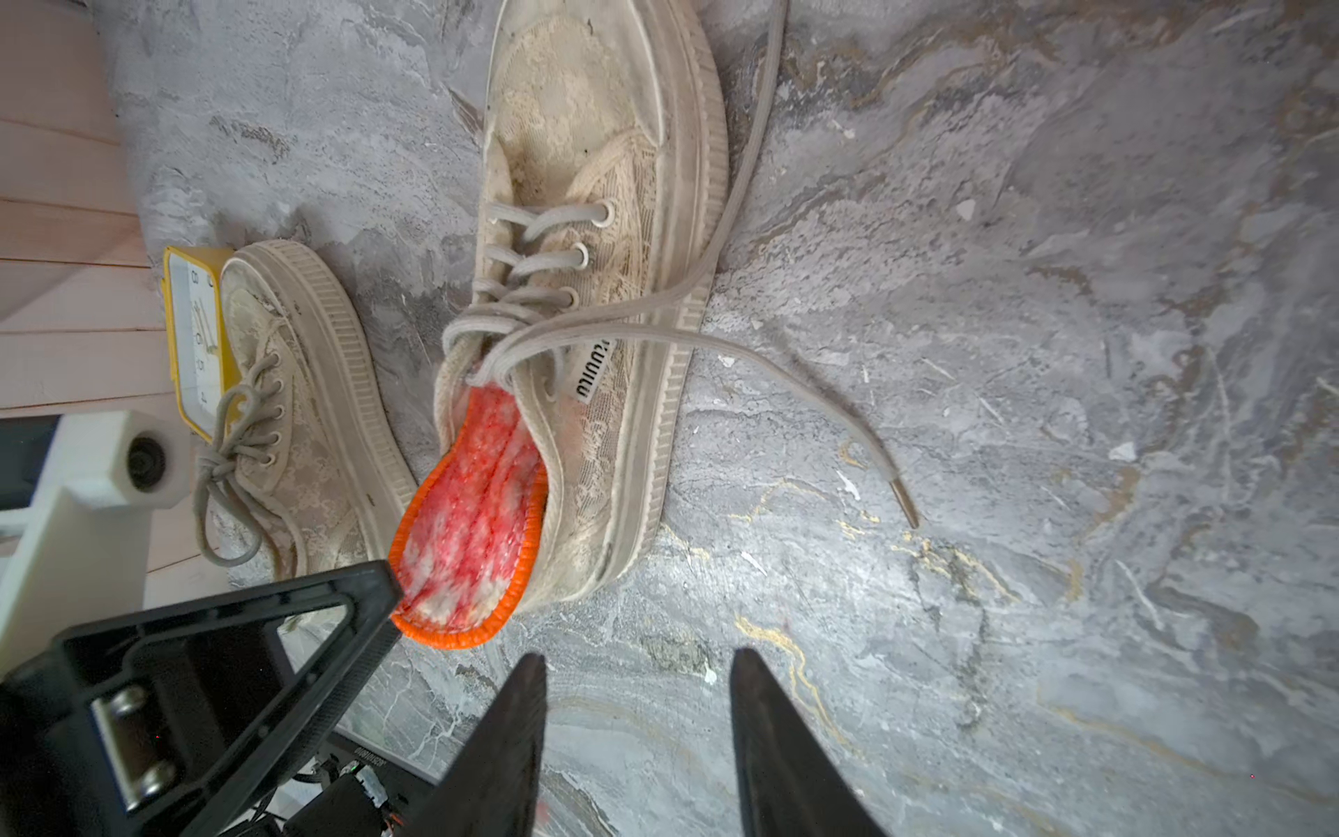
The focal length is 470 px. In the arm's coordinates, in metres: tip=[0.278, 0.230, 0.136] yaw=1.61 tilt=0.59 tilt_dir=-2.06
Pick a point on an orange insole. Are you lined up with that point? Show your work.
Orange insole: at (467, 536)
Spot straight below the gripper: (791, 491)
Offset right in the picture: about -0.096 m
Offset up in the picture: about -0.006 m
Picture right, in the arm's axes = (cos(yaw), sin(yaw)) = (cos(1.61), sin(1.61)) = (-0.039, 0.999)
Picture up, in the arm's axes = (-sin(yaw), cos(yaw)) = (-0.999, -0.039)
Move = offset right * picture right + offset up * picture up = -0.096 * (-0.039, 0.999) + (-0.006) * (-0.999, -0.039) = (0.010, -0.096) m
Target = tip + move = (0.278, 0.230) + (0.010, -0.096) = (0.288, 0.134) m
Distance to move = sqrt(0.010^2 + (-0.096)^2) = 0.097 m
Lined up (within 0.02 m)? 0.097 >= 0.02, so no
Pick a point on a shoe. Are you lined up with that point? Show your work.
Shoe: at (304, 472)
Spot straight below the gripper: (791, 491)
Offset right in the picture: about -0.276 m
Offset up in the picture: about -0.019 m (as if seen from straight overhead; perspective puts the point's pixel above the landing spot)
Picture right, in the arm's axes = (cos(yaw), sin(yaw)) = (cos(1.61), sin(1.61)) = (-0.039, 0.999)
Picture up, in the arm's axes = (-sin(yaw), cos(yaw)) = (-0.999, -0.039)
Move = offset right * picture right + offset up * picture up = -0.276 * (-0.039, 0.999) + (-0.019) * (-0.999, -0.039) = (0.030, -0.275) m
Target = tip + move = (0.278, 0.230) + (0.030, -0.275) = (0.308, -0.045) m
Distance to move = sqrt(0.030^2 + (-0.275)^2) = 0.277 m
Lined up (within 0.02 m)? 0.277 >= 0.02, so no
